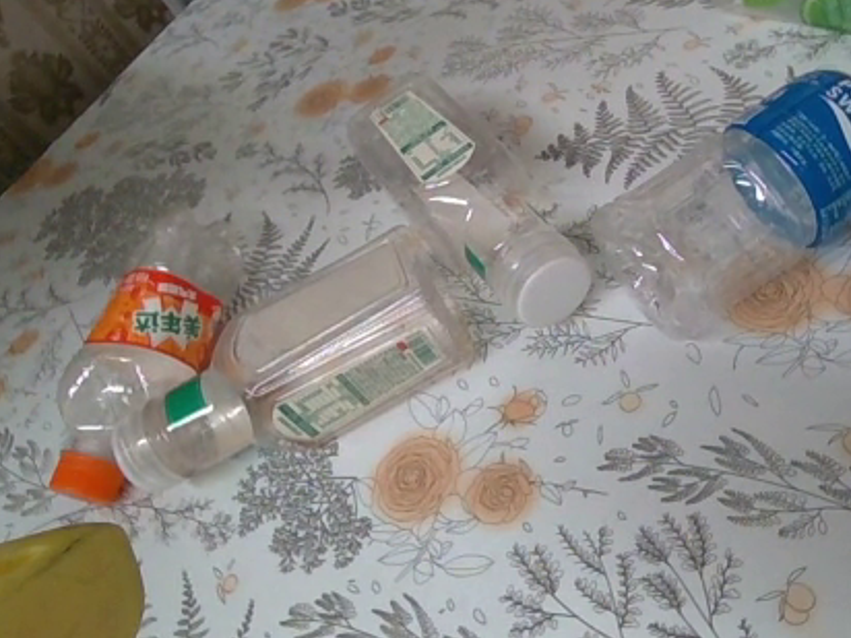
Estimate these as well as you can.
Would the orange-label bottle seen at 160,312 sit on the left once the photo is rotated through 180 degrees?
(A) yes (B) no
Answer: (B)
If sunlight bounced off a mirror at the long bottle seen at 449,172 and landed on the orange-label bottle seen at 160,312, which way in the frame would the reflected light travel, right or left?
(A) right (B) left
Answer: (B)
